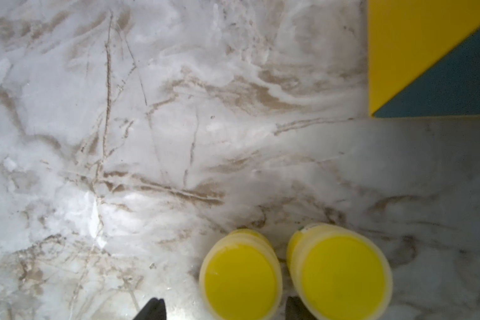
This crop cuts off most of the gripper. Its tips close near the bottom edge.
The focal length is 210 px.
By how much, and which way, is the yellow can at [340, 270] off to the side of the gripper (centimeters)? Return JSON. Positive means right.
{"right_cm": 4.2}
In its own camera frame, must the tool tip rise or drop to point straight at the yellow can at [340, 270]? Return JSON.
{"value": "up"}
